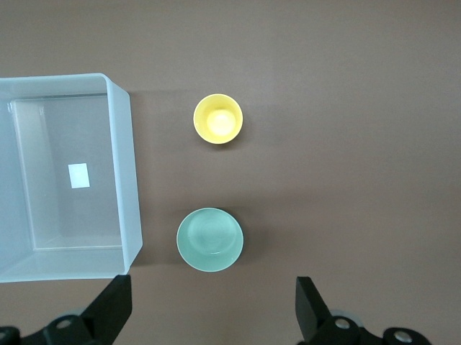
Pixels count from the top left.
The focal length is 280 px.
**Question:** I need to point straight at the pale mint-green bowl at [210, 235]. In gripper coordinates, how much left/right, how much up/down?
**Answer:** 33mm left, 88mm down

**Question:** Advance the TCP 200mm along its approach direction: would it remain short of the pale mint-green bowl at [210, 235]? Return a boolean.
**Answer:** true

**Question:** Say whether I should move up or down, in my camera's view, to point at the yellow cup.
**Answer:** up

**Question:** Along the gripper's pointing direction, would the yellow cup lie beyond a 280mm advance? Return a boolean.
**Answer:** true

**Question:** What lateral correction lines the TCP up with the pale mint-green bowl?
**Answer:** 33mm left

